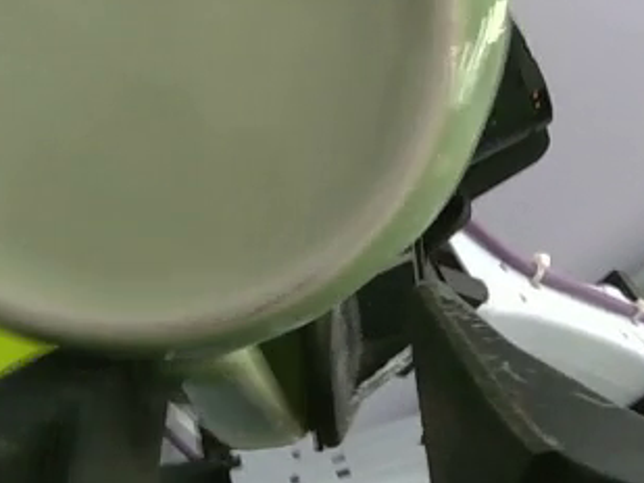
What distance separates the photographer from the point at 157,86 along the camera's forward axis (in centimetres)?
8.9

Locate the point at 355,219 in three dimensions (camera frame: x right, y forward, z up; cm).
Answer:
(0.4, 9.4, 0.3)

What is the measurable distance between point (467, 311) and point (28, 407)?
0.067 metres

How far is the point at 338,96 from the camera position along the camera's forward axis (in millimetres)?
92

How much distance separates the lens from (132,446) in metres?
0.107

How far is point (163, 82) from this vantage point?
8.9 centimetres

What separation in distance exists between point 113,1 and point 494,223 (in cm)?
70.5

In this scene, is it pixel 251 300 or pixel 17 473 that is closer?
pixel 17 473

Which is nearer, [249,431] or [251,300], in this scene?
[251,300]

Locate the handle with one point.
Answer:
(253, 396)

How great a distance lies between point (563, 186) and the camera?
0.755 metres

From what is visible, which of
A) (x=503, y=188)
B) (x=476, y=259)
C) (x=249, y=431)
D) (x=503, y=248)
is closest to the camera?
(x=249, y=431)

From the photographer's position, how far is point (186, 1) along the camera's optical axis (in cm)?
8.8

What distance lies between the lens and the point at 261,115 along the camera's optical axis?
9.2 cm

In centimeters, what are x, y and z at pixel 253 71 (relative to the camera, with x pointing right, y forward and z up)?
(-0.8, 9.0, 1.9)

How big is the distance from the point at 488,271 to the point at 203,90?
309 mm

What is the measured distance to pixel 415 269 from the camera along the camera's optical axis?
221mm

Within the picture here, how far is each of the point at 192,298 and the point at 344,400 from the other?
65 millimetres
